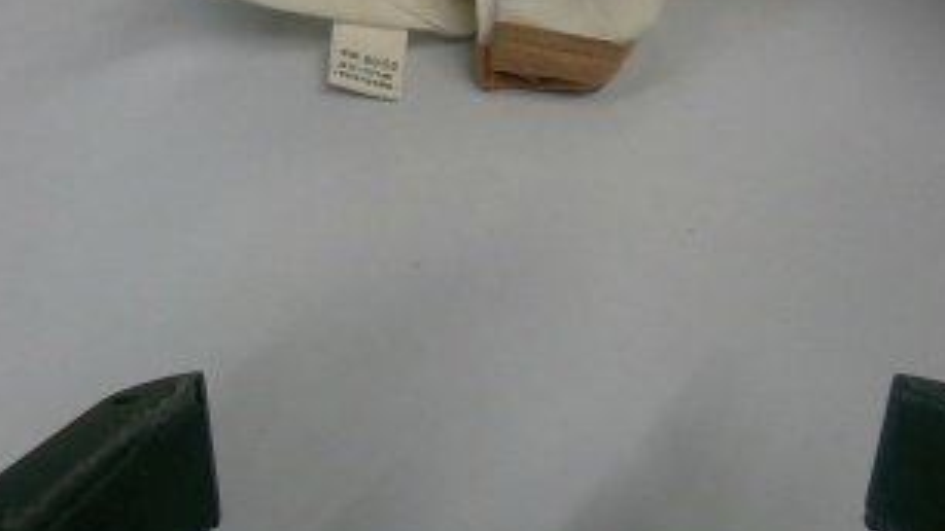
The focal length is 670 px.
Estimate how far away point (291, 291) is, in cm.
14.8
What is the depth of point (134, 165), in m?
0.159
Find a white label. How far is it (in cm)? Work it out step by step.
Position in the image: (365, 72)
Edges: (332, 56), (402, 66)
Size in pixels = √((402 - 332)² + (66 - 56)²) = 71 px
Actual size ≈ 1.9 cm
Depth = focal length · actual size / size in pixels = 670 · 1.9 / 71 = 17.9 cm
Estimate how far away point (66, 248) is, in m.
0.144
